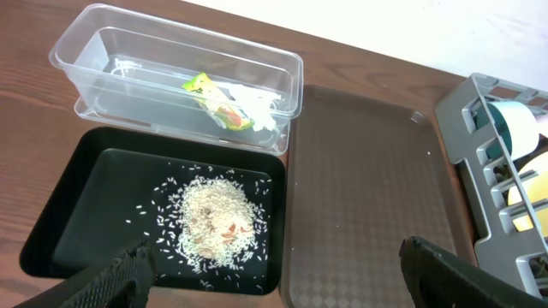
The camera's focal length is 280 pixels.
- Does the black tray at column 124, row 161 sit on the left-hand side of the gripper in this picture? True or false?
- True.
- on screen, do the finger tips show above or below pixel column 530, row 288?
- Above.
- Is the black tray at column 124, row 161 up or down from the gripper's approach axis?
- Down.
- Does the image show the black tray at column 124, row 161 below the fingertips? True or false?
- False.
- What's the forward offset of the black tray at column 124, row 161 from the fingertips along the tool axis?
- 27.5 cm.
